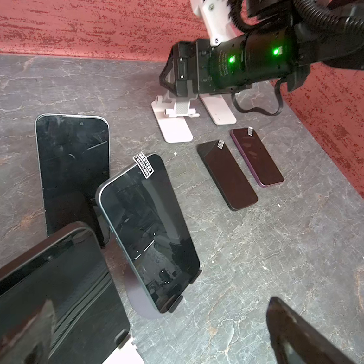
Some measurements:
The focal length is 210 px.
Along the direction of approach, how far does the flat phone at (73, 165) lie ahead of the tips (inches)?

6.1 in

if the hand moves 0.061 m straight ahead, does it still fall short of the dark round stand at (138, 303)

yes

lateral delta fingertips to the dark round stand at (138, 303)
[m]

0.027 m to the left

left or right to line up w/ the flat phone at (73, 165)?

left

